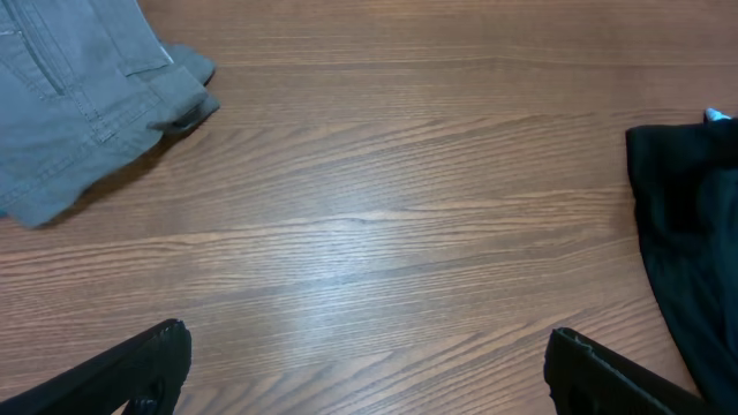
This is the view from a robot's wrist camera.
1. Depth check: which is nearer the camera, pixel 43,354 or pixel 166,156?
pixel 43,354
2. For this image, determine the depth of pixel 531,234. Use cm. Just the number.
50.0
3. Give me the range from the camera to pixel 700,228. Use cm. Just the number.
54.3
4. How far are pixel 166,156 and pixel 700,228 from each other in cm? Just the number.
73.2
